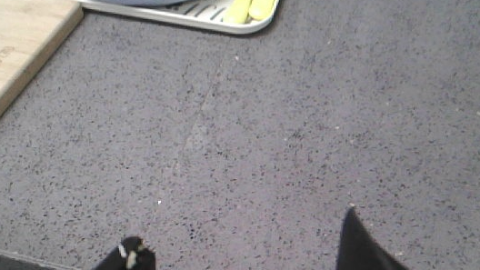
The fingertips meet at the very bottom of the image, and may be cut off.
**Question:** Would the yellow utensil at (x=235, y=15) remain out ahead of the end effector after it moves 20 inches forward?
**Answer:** Nope

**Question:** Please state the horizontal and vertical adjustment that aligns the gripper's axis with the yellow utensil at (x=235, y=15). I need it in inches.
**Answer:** Left 0.2 inches; up 1.3 inches

